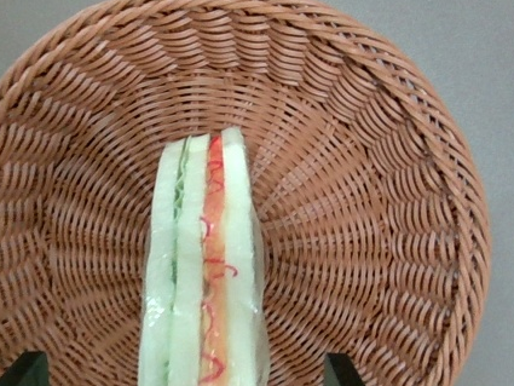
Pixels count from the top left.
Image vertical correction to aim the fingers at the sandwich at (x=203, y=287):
up
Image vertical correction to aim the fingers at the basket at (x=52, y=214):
up
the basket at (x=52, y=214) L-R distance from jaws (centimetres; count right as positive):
-10
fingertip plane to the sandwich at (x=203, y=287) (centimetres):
5
